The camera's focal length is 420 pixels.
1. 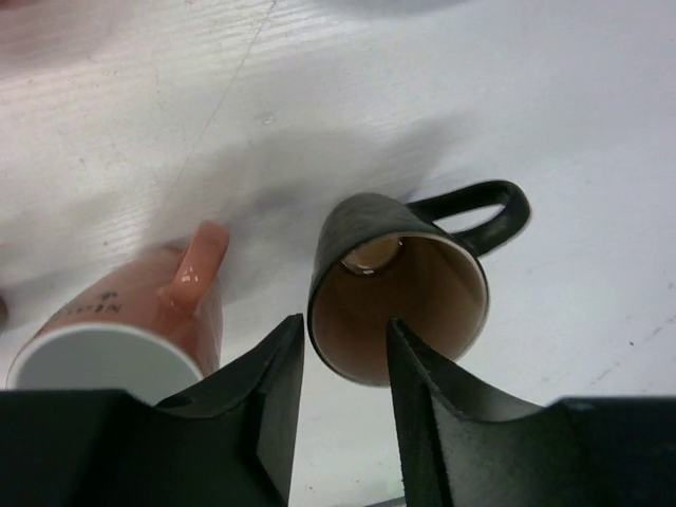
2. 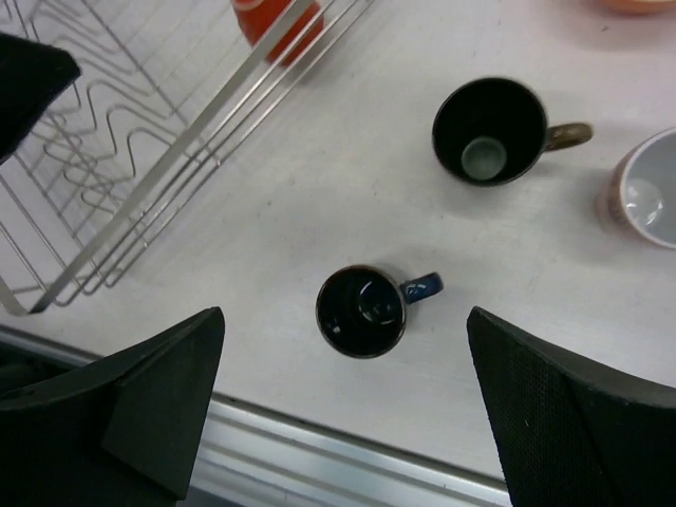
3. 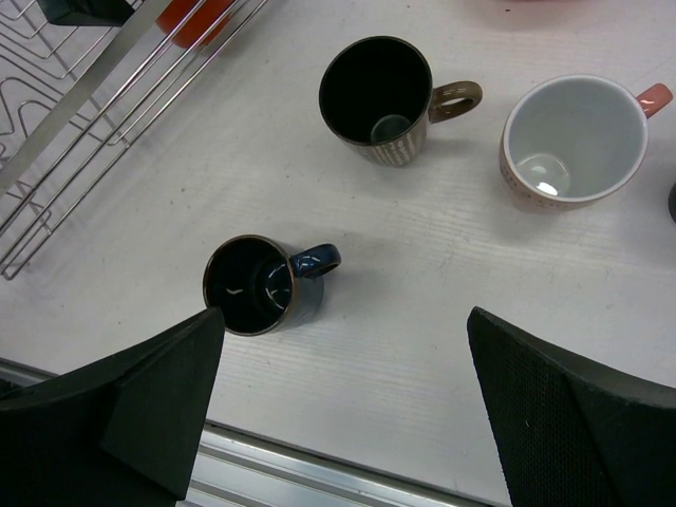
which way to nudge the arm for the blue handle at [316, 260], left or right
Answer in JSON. {"estimate": "left"}
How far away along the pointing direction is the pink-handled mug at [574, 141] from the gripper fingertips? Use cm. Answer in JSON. {"estimate_cm": 13.6}
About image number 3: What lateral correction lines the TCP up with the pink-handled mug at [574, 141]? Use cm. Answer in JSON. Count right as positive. {"right_cm": 14.1}
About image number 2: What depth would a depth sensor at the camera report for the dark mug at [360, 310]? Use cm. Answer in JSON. {"estimate_cm": 34.4}
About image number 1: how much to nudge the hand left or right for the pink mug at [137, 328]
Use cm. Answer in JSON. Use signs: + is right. {"right_cm": -6.7}
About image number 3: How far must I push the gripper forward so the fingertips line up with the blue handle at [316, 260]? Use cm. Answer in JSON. {"estimate_cm": 8.1}
